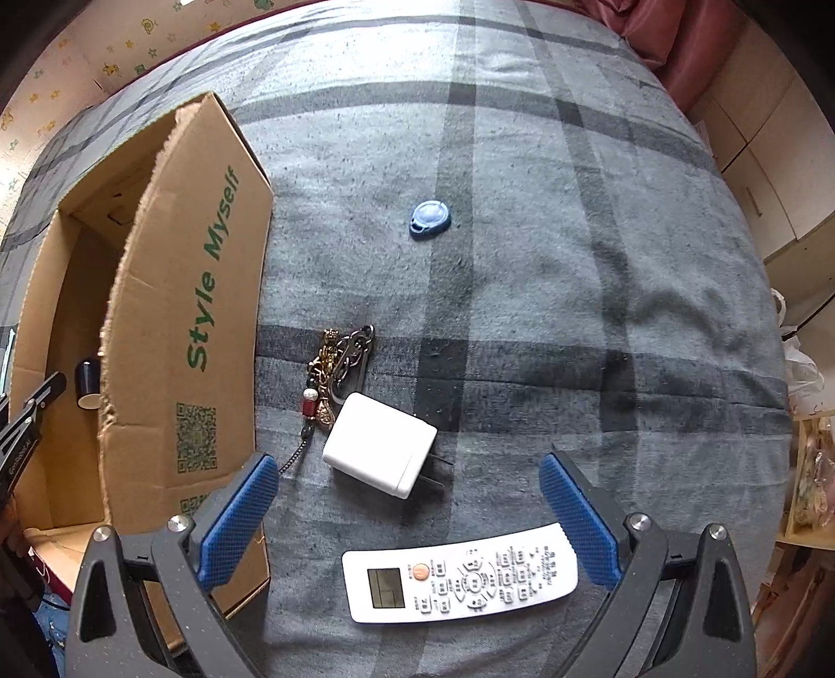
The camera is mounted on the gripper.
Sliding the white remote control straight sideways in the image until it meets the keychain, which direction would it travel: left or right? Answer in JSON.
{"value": "left"}
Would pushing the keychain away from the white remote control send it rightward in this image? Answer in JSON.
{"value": "no"}
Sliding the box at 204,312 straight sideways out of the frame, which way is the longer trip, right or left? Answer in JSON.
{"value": "right"}
